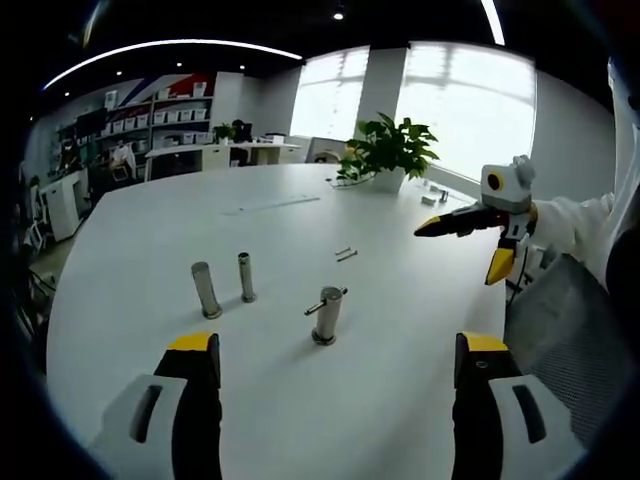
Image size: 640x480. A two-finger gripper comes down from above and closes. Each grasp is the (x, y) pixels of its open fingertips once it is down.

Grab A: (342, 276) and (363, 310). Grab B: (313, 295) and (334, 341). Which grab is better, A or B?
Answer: B

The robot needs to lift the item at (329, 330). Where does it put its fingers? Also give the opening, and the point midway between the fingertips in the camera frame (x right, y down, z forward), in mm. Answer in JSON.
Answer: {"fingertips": [[314, 295], [326, 344]], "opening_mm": 64, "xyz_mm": [-13, 71, 195]}

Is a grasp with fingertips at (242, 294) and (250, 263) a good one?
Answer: Yes

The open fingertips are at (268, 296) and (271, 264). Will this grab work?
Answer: No

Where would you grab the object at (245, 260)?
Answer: [[228, 276], [263, 279]]

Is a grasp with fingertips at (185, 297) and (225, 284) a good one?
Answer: Yes

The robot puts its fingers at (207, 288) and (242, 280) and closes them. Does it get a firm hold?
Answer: No

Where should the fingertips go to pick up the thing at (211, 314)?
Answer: [[187, 294], [222, 285]]

